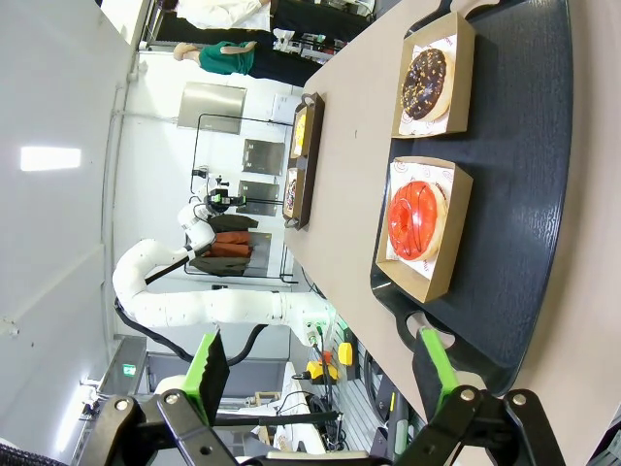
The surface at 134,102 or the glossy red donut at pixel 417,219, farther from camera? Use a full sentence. Looking at the surface at 134,102 and the glossy red donut at pixel 417,219, the one further back is the surface at 134,102.
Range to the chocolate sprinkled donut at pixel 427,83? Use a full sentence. The scene depth at the chocolate sprinkled donut at pixel 427,83 is 36.2 cm.
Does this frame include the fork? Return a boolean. false
